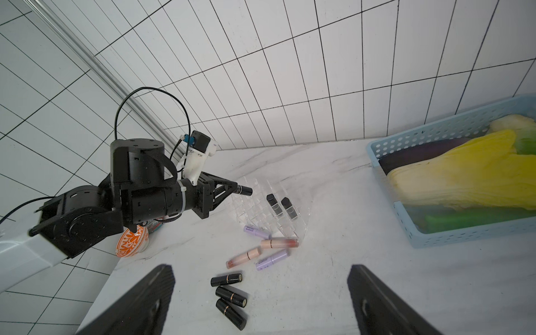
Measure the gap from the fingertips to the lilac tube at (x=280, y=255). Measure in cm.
37.5

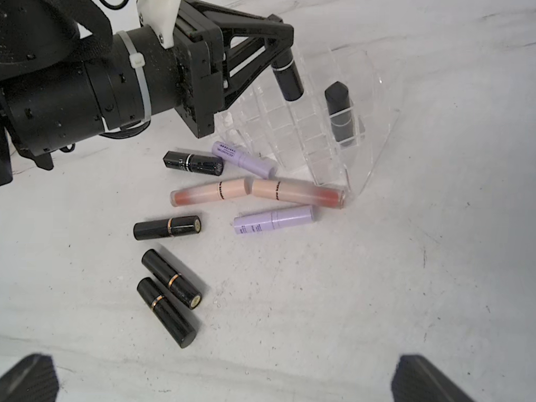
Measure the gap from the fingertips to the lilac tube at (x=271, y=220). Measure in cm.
26.4

